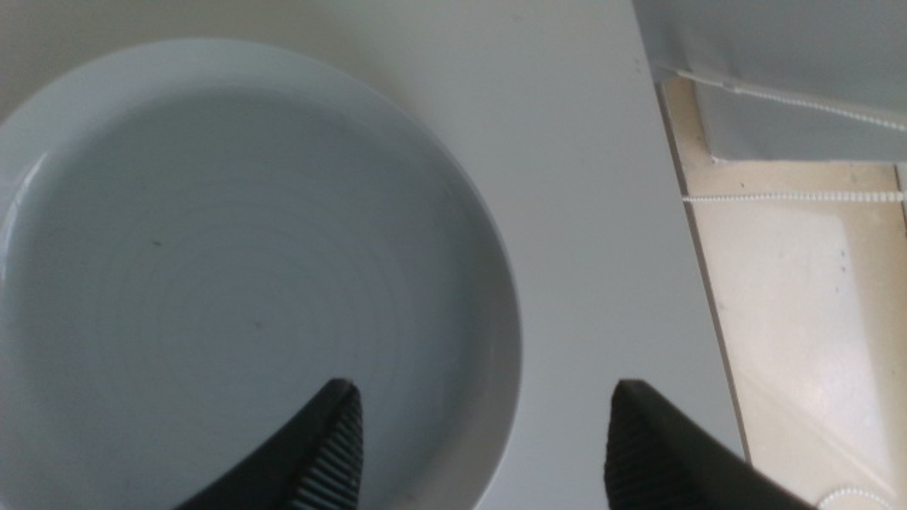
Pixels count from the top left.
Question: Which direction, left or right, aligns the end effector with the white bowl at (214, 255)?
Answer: left

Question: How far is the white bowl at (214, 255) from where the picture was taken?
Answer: 21.3 centimeters

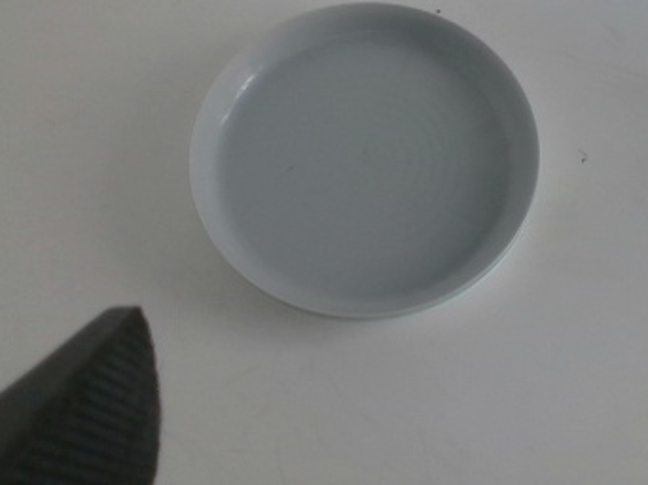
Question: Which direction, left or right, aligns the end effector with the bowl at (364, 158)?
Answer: left

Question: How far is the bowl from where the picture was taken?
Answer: 47.6 centimeters

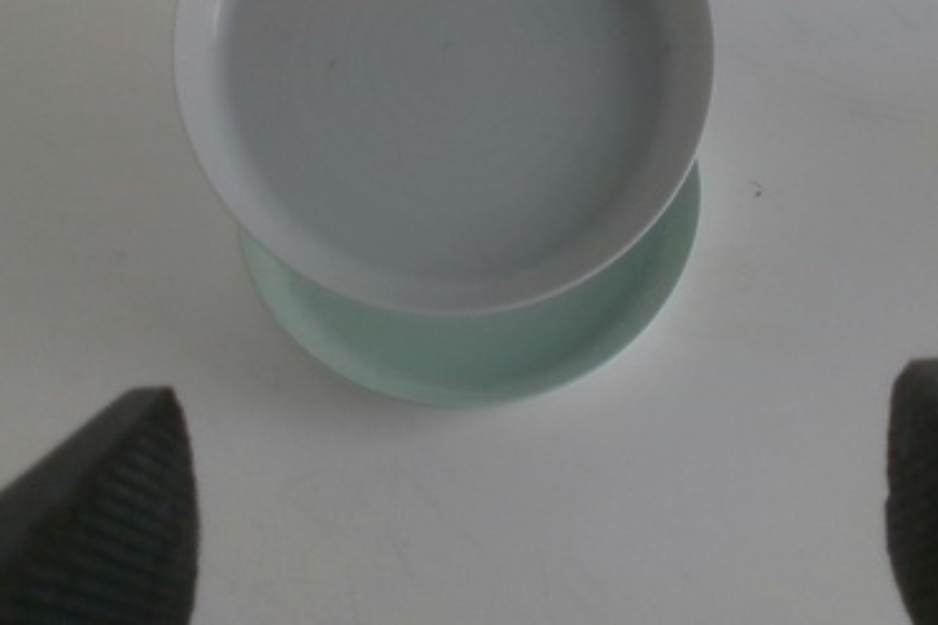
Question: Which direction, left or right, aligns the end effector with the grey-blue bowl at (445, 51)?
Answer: left

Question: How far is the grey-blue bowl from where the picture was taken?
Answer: 39.4 centimeters

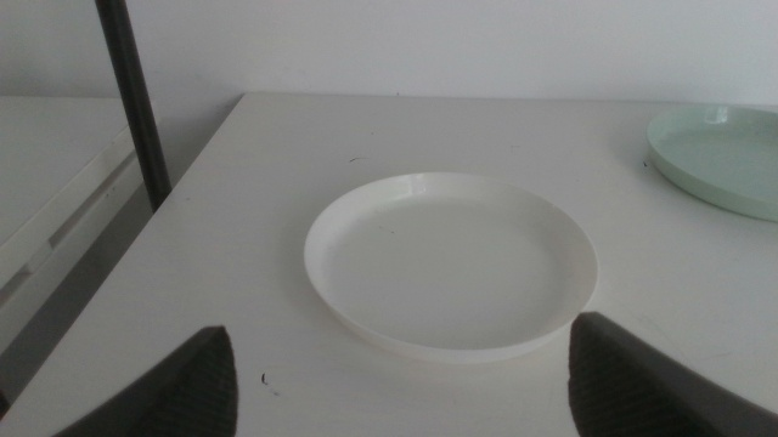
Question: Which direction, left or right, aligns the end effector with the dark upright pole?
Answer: left

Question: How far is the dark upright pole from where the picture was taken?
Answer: 42.7 centimeters

